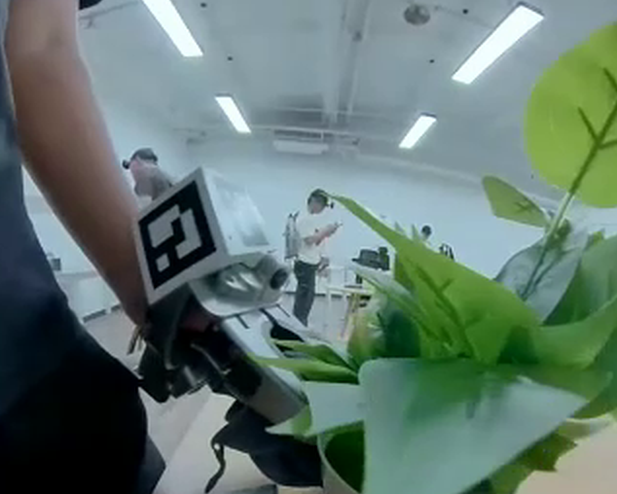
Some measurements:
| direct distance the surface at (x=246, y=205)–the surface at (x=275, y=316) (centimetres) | 8.8 |
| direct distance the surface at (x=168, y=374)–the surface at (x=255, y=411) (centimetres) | 8.2 |
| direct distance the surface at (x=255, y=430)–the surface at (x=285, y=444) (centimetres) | 2.2 |
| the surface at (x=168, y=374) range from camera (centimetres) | 20.2 |
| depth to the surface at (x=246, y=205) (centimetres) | 23.2 |
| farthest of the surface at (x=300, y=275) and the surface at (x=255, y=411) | surface at (x=300, y=275) |
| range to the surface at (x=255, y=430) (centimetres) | 16.8 |
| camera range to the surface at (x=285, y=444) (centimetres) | 16.1 |
